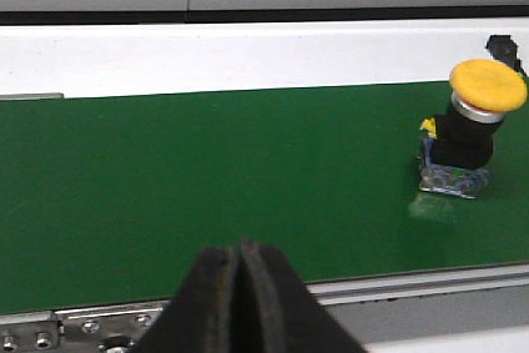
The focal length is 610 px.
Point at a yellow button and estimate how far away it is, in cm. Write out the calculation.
Pixel: (487, 85)
Edges: (454, 67), (523, 102)
Apparent size = √((523 − 454)² + (102 − 67)²) = 77 px
Actual size ≈ 3.8 cm
Distance = focal length × actual size ÷ apparent size = 610 × 3.8 ÷ 77 = 30.1 cm
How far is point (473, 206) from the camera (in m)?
0.351
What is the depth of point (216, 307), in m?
0.090
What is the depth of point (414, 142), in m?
0.385
